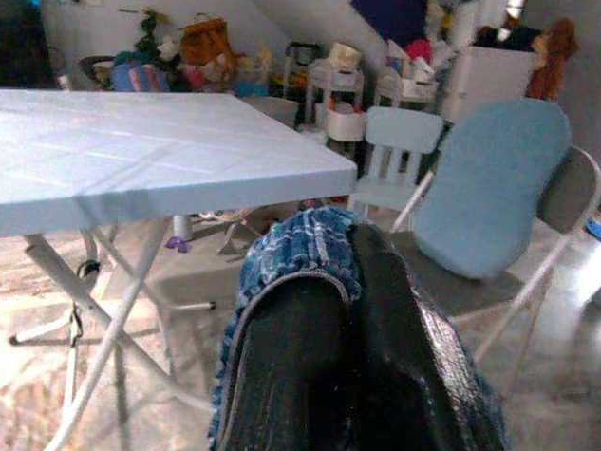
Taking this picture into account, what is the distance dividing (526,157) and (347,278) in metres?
0.978

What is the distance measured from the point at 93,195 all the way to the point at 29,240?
0.944 feet

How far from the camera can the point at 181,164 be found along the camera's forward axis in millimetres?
541

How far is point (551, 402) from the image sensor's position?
1086mm

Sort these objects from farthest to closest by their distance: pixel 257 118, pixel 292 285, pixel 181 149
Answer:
pixel 257 118 > pixel 181 149 > pixel 292 285

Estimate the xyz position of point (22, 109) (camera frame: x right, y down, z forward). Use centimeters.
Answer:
(-58.3, -24.3, 79.9)

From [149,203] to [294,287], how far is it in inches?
16.87

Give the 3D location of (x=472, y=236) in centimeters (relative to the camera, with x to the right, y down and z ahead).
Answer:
(40.5, 2.7, 90.5)

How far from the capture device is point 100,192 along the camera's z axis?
0.431 metres

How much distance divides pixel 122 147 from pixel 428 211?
2.420ft

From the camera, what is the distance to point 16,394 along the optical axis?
948 mm

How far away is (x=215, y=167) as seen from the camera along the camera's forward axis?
0.539m

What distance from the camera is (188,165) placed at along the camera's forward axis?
0.538m

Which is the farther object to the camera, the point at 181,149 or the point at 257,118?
the point at 257,118

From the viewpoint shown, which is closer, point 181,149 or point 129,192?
point 129,192

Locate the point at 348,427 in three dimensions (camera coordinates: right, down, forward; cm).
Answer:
(0.8, 3.3, 6.3)

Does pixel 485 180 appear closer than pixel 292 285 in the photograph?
No

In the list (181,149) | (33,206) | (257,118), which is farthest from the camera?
(257,118)

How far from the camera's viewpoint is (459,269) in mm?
917

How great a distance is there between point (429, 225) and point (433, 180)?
0.132 metres

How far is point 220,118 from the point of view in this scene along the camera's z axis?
85.0cm

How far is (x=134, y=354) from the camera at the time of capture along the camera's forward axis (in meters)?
0.773

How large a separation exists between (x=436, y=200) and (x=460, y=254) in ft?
0.518
